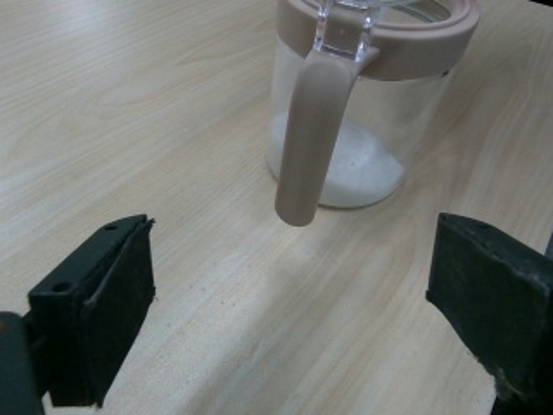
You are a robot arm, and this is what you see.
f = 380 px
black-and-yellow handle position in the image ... can't see any black-and-yellow handle
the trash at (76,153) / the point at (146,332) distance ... trash not found
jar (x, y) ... (367,104)
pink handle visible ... yes
